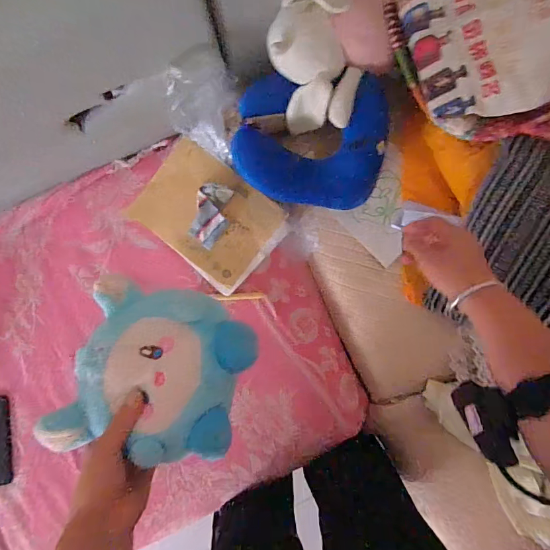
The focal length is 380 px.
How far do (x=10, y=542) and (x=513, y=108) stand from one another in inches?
44.55

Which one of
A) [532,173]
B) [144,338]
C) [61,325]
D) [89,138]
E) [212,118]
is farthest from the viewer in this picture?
[89,138]

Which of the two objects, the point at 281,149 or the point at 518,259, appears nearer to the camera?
the point at 518,259

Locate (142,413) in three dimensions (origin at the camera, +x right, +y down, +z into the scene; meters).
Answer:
(-0.132, 0.136, 0.400)

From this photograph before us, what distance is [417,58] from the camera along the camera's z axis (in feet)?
1.823

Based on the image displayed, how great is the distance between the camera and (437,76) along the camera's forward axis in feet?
1.777

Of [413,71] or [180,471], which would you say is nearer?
[413,71]

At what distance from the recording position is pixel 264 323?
29.02 inches

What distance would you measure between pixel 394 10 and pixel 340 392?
68.1 centimetres

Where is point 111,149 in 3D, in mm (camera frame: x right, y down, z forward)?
(-375, -290, 859)

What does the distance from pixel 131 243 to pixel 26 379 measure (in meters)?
0.314

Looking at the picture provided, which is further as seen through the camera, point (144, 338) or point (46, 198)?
point (46, 198)

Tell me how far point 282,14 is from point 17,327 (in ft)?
2.395

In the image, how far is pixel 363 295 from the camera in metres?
0.759

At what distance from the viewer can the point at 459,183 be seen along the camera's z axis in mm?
647

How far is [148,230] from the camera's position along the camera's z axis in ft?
2.344

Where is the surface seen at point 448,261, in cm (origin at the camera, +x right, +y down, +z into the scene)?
(19.3, -1.7, 42.1)

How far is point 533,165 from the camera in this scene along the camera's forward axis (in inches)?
21.87

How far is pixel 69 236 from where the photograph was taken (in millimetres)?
733

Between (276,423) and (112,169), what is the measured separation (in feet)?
1.897

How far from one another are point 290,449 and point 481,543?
14.23 inches

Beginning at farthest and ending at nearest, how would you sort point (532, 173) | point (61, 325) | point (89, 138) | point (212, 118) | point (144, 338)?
point (89, 138) > point (61, 325) > point (212, 118) > point (532, 173) > point (144, 338)

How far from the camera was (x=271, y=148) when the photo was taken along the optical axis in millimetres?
653
